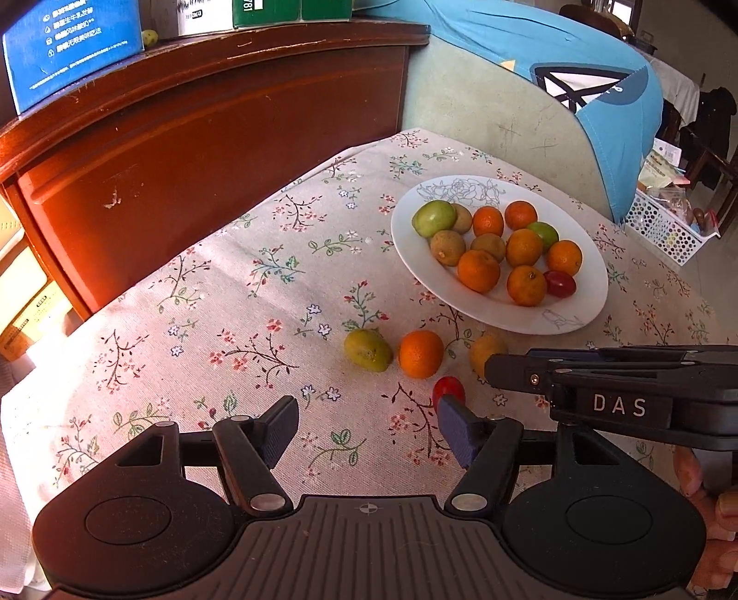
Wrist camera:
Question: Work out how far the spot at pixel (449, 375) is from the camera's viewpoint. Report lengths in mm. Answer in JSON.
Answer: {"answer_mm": 214}

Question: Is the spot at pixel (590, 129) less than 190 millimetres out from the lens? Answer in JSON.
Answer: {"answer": false}

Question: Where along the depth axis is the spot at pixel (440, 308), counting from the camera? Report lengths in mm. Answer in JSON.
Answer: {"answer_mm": 247}

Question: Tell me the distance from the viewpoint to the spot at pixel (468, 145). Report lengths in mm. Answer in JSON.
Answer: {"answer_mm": 397}

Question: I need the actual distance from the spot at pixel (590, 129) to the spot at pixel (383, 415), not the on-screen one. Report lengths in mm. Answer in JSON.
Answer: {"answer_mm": 362}

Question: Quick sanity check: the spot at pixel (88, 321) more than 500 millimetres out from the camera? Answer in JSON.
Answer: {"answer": false}

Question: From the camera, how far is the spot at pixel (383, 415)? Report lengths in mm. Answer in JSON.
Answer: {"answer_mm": 195}

